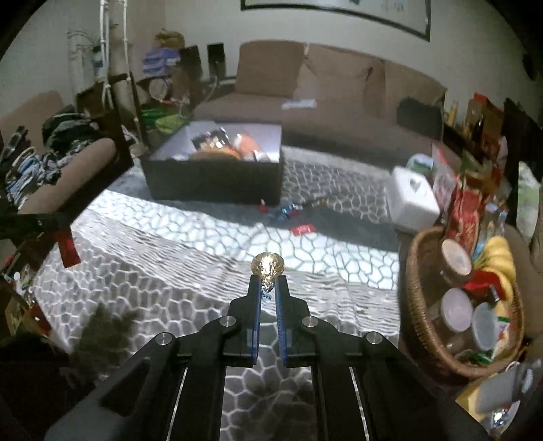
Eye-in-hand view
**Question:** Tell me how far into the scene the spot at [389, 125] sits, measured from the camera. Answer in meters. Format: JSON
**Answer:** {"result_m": 1.135}

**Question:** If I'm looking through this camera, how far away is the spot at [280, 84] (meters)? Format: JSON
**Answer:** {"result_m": 1.387}

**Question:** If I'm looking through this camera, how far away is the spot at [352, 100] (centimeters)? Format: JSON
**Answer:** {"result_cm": 124.4}

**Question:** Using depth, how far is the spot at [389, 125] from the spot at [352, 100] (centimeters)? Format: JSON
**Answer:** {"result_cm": 33.5}

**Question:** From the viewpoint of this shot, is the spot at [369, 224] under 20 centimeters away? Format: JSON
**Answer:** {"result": false}

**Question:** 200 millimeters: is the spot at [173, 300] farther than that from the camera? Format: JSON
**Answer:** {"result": true}

